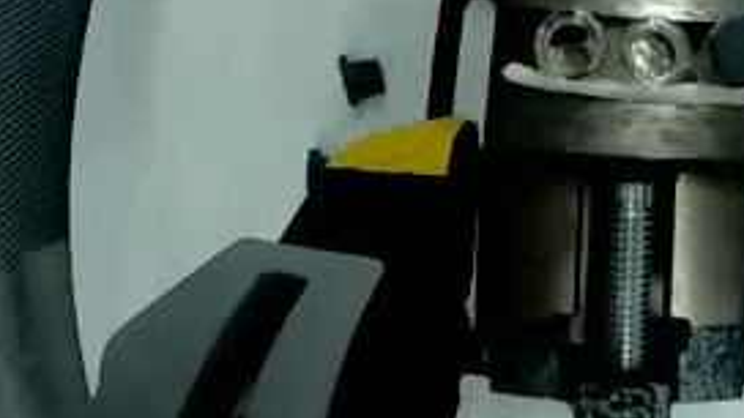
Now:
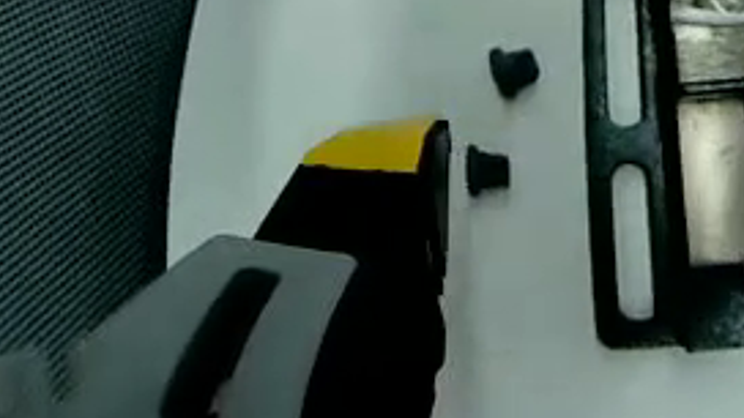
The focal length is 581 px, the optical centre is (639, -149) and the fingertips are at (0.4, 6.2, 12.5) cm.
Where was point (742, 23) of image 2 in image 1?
[570, 92]
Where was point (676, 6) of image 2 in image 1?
[503, 59]
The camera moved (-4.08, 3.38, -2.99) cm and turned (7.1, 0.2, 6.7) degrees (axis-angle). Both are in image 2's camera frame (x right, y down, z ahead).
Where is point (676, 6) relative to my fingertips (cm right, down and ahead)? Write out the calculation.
Match in image 1: (503, 59)
Lens distortion: large, but it has little effect on this depth
Corrected for the turn = (503, 59) rotated by (-7.1, -0.2, -6.7) degrees = (524, 160)
Shift in y = 160 − 6 = 154 px
Pixels from centre = 160 − (-149) = 309 px
Depth = (focal length × move down − pixels from centre × move ahead) / shift = (581 × 3.38 − 309 × (-2.99)) / 154 = (1963.78 − (-923.91)) / 154 = 2887.69 / 154 = 18.8 cm
Right of the camera = (x − centre x) × depth / focal length = (676 − 639) × 18.8 / 581 = 1.2 cm
Down from the camera = (y − centre y) × depth / focal length = (6 − (-149)) × 18.8 / 581 = 5.0 cm
Offset = (right, down, depth) − fingertips = (1.2, 5.0, 18.8) − (0.4, 6.2, 12.5) = (0.8, -1.2, 6.3) cm
Between the fingers? no
